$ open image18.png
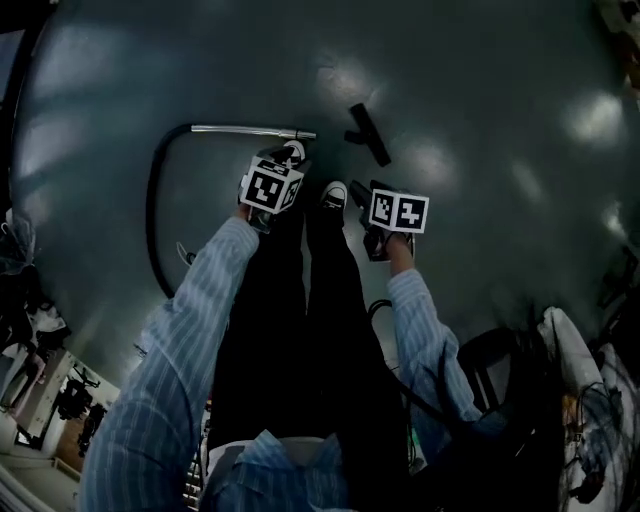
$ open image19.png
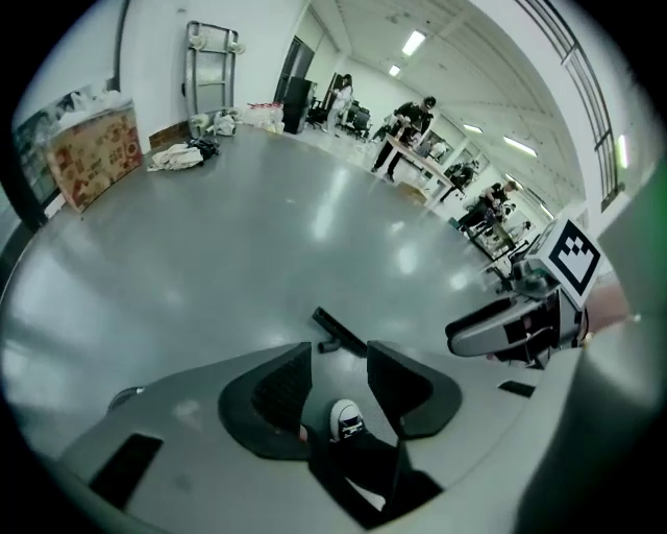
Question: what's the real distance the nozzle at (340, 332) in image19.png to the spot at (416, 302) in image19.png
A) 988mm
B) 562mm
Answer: B) 562mm

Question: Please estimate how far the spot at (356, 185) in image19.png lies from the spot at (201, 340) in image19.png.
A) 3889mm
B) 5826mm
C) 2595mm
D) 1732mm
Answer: D) 1732mm

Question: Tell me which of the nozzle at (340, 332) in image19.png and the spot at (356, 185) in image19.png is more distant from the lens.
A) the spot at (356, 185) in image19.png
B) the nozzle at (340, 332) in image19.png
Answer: A) the spot at (356, 185) in image19.png

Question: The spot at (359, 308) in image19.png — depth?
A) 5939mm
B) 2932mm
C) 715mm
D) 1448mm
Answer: C) 715mm

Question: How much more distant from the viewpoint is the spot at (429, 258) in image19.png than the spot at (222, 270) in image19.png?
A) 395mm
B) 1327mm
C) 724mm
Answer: C) 724mm

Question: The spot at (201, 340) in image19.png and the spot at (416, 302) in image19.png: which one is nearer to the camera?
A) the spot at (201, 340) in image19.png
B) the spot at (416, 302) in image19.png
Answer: A) the spot at (201, 340) in image19.png

